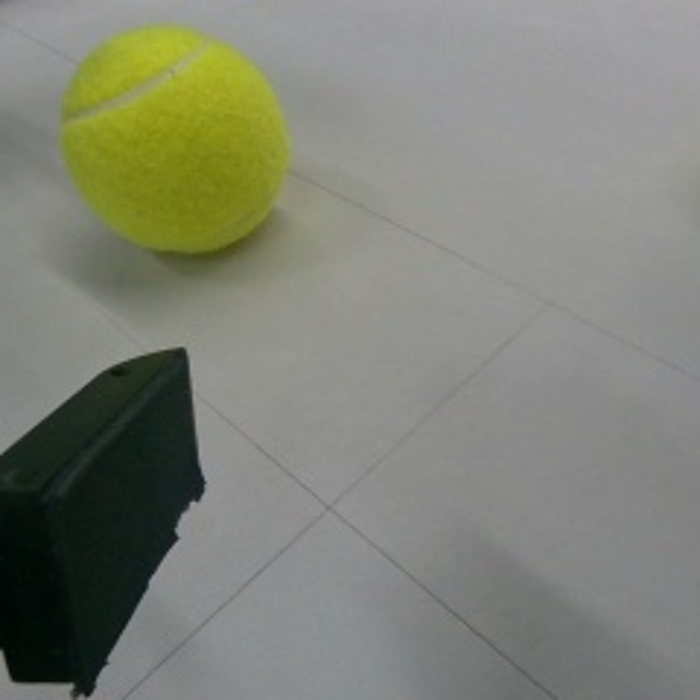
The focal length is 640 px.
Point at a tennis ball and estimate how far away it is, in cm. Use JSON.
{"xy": [173, 138], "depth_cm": 16.8}
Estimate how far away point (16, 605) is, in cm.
5.9
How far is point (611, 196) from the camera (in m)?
0.231
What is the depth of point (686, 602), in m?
0.129
